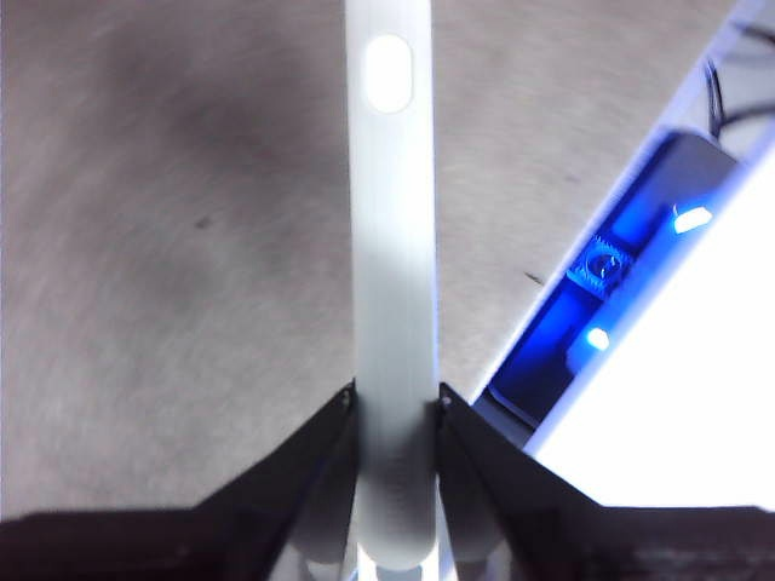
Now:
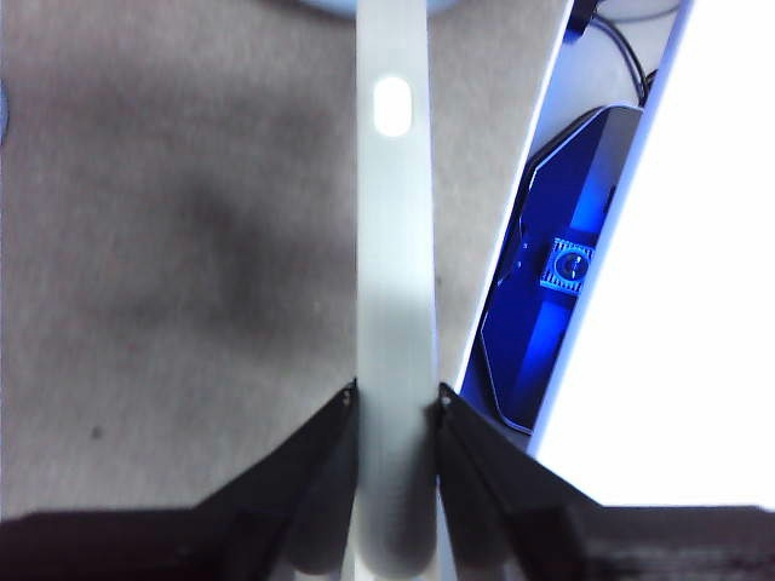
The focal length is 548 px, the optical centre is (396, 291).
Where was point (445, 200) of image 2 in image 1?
[604, 103]
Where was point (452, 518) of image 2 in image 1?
on the gripper
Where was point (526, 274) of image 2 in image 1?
hidden
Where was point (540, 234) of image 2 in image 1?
hidden
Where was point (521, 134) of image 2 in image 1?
[695, 64]
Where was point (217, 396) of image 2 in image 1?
[332, 222]
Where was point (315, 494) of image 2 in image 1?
on the gripper
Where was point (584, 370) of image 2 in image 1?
[676, 302]
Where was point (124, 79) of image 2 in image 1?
out of view
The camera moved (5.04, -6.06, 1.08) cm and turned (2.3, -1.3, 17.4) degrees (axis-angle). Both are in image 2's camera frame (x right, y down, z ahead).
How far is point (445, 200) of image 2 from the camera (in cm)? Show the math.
Match in image 1: (604, 103)
Lens distortion: small
Corrected for the turn = (604, 103) rotated by (-2.3, 1.3, -17.4) degrees = (553, 71)
Disparity in y = 71 − 200 = -129 px
Pixels from centre = 71 − 291 = -220 px
Depth = (focal length × move down − pixels from centre × move ahead) / disparity = (548 × (-6.06) − (-220) × 1.08) / (-129) = (-3320.88 − (-237.6)) / (-129) = -3083.28 / (-129) = 23.9 cm
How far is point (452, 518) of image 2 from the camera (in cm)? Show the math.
Match in image 1: it moves with the camera, so can't triangulate
Depth by eye ≈ 11.0 cm
